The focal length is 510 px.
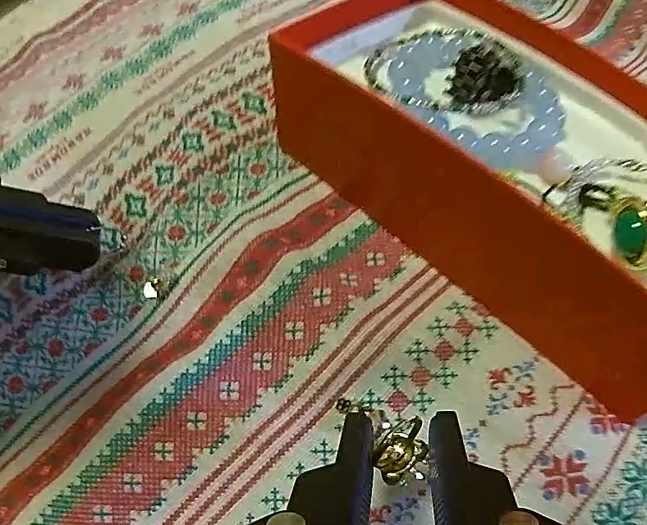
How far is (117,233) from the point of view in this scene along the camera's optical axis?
0.192 metres

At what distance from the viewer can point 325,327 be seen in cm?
16.5

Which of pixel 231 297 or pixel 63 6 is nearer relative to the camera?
pixel 231 297

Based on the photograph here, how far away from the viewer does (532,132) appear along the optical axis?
0.159 metres

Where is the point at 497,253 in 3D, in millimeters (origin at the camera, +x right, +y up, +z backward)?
(51, 3, -143)

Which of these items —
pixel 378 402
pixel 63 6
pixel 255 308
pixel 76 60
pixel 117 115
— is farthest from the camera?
pixel 63 6

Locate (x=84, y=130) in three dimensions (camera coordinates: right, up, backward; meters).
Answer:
(-0.123, 0.067, -0.232)

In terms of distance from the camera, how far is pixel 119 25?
0.290 meters

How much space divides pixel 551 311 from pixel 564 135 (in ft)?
0.219

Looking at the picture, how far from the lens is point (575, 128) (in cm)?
16.4

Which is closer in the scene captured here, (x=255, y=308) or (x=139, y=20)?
(x=255, y=308)

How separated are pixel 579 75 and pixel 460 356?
121 millimetres

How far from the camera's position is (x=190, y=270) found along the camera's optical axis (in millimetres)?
181

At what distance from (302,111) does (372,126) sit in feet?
0.123

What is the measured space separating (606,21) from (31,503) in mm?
402

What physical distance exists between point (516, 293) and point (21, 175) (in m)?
0.230

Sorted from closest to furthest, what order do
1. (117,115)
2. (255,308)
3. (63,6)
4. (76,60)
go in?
(255,308) < (117,115) < (76,60) < (63,6)

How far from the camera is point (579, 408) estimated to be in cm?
14.3

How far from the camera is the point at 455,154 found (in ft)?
0.436

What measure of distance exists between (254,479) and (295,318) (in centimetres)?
5.4

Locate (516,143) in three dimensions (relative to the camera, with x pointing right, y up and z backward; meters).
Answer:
(0.063, 0.040, -0.156)

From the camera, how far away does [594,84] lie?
17.0 cm

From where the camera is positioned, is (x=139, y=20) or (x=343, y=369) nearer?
(x=343, y=369)
